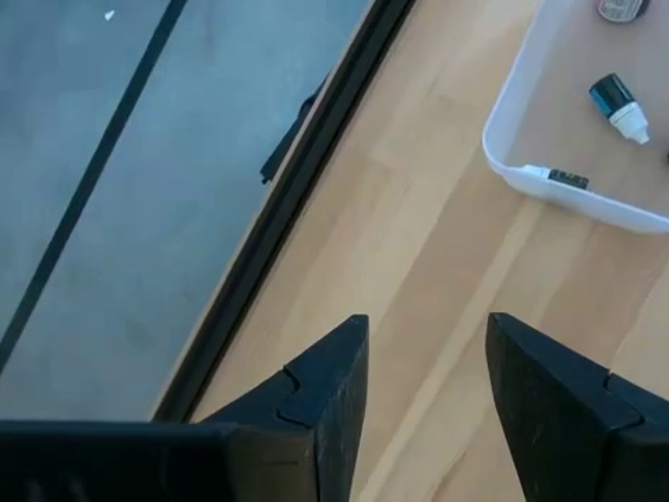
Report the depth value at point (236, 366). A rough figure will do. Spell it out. three hundred fifty-seven millimetres
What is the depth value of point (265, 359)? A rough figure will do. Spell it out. three hundred forty-nine millimetres
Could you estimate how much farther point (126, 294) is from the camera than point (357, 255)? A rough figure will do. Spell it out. one thousand one hundred seventy millimetres
